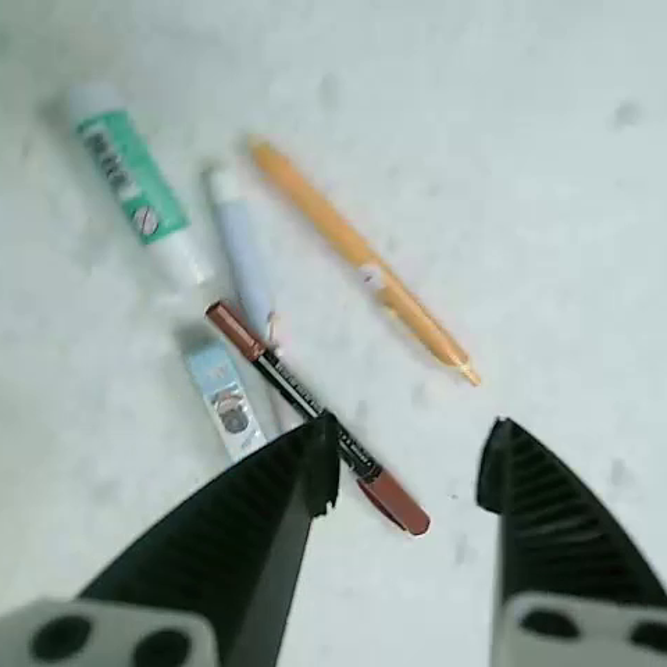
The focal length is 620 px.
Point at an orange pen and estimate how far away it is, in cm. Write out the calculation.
Location: (361, 260)
Edges: (249, 138), (478, 384)
Size in pixels = √((478 − 249)² + (384 − 138)²) = 336 px
Real size ≈ 15.5 cm
Depth = focal length × real size / size in pixels = 620 × 15.5 / 336 = 28.6 cm
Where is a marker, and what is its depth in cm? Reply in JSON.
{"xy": [293, 389], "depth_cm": 27.5}
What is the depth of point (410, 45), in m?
0.283
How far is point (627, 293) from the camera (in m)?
0.334
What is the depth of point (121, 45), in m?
0.243
